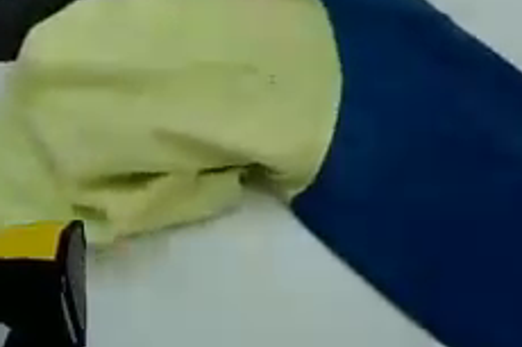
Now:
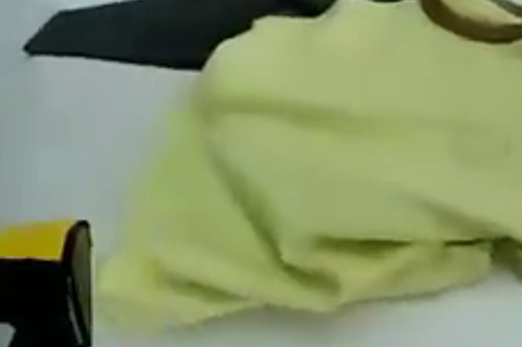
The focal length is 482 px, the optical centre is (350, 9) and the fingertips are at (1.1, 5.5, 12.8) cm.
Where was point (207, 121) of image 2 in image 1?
[24, 99]
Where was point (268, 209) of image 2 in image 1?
[57, 162]
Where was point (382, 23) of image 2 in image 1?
out of view
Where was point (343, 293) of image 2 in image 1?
[114, 225]
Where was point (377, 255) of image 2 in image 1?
[139, 187]
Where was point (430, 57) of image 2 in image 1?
[213, 11]
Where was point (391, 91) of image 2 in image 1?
[171, 46]
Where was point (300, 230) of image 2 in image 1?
[77, 174]
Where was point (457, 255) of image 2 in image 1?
[210, 182]
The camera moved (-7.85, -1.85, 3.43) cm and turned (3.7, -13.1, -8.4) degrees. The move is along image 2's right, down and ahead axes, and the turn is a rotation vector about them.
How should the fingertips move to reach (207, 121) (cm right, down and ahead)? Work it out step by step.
Same point in image 1: (24, 99)
Lens distortion: too large to triangulate
Depth by eye ≈ 29.0 cm
Right of the camera ≈ -9.1 cm
Down from the camera ≈ 7.1 cm
From the fingertips = (right, down, depth) - fingertips = (-9.1, 7.1, 29.0) - (1.1, 5.5, 12.8) = (-10.2, 1.6, 16.2) cm
Is that point where the fingertips would close? no
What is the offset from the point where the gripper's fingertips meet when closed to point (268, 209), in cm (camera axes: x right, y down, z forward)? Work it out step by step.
Same point in image 1: (57, 162)
Lens distortion: too large to triangulate
Depth by eye ≈ 21.0 cm
Right of the camera ≈ -3.8 cm
Down from the camera ≈ 9.4 cm
From the fingertips = (right, down, depth) - fingertips = (-3.8, 9.4, 21.0) - (1.1, 5.5, 12.8) = (-4.9, 3.9, 8.2) cm
Is that point where the fingertips would close? no
